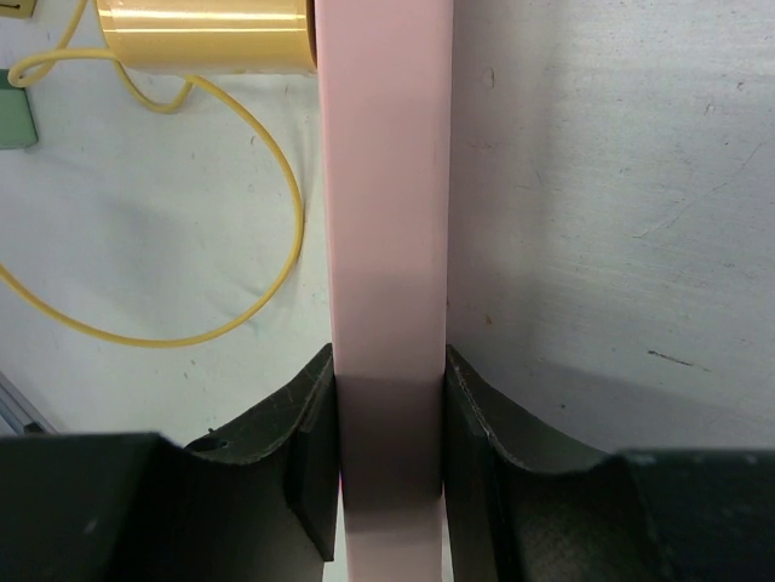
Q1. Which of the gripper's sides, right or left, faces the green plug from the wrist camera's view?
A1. left

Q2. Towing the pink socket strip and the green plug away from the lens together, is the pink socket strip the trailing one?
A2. yes

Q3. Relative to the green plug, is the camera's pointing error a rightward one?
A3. yes

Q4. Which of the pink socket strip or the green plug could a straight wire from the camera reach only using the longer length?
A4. the green plug

